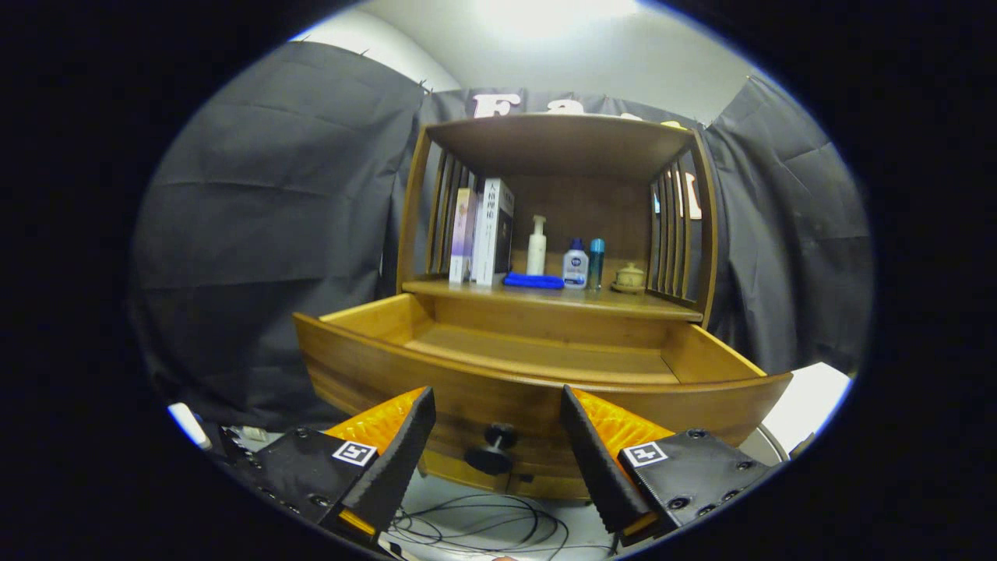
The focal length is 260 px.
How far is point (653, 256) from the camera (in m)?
0.61
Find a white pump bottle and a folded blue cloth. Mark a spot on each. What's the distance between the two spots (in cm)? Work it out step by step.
White pump bottle: at (537, 246), depth ≈ 61.2 cm
Folded blue cloth: at (533, 280), depth ≈ 55.7 cm
Gap across the image ≈ 10.0 cm
Depth gap = 61.2 - 55.7 = 5.5 cm
Distance = √(gap across the image² + depth gap²) = √(10.0² + 5.5²) = 11.4 cm
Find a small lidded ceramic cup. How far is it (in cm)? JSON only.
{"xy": [629, 276], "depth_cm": 56.1}
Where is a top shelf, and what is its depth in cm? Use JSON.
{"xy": [561, 136], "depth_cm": 44.0}
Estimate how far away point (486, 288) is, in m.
0.48
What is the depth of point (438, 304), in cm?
53.3
